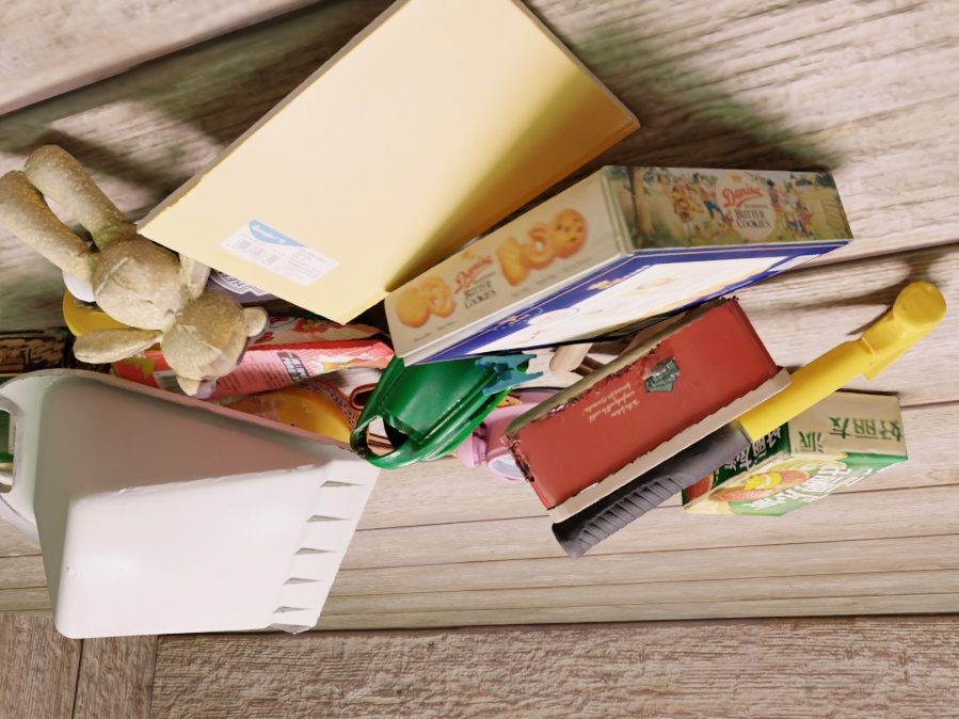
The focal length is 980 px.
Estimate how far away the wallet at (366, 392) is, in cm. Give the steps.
Endpoints: (348, 399), (521, 396)
Real span: about 14.3 cm
Apparent span = sqrt((521 - 348)^2 + (399 - 396)^2) = 173 px
Distance from the camera = focal length * real span / apparent span = 980 * 14.3 / 173 = 81.0 cm
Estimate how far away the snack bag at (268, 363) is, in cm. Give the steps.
Endpoints: (127, 379), (376, 329)
Real span: about 18.2 cm
Apparent span = sqrt((376 - 127)^2 + (379 - 329)^2) = 254 px
Distance from the camera = focal length * real span / apparent span = 980 * 18.2 / 254 = 70.2 cm
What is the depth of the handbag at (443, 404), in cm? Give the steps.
Endpoints: (350, 444), (533, 355)
Real span: about 13.7 cm
Apparent span = sqrt((533 - 350)^2 + (444 - 355)^2) = 203 px
Distance from the camera = focal length * real span / apparent span = 980 * 13.7 / 203 = 66.1 cm
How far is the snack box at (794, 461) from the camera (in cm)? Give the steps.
Endpoints: (684, 510), (900, 412)
Real span: about 22.8 cm
Apparent span = sqrt((900 - 684)^2 + (510 - 412)^2) = 237 px
Distance from the camera = focal length * real span / apparent span = 980 * 22.8 / 237 = 94.3 cm
